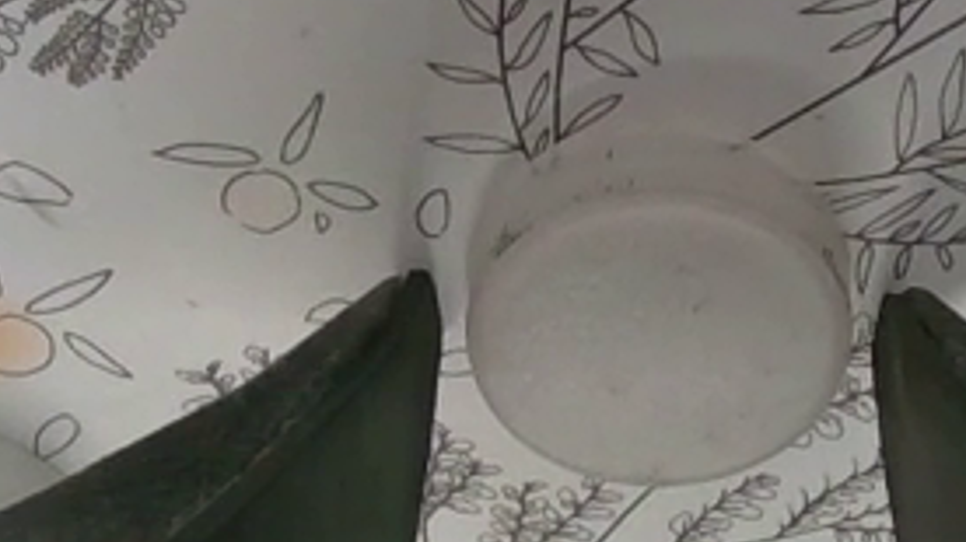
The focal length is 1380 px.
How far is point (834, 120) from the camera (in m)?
0.138
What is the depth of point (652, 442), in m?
0.141
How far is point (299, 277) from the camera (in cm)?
14.8
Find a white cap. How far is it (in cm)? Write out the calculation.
Pixel: (652, 298)
Opposite edges: (468, 301), (850, 286)
Span in the image = sqrt((850 - 468)^2 + (301 - 286)^2) = 382 px
Real span: about 3.8 cm
Distance = focal length * real span / span in the image = 1380 * 3.8 / 382 = 13.7 cm
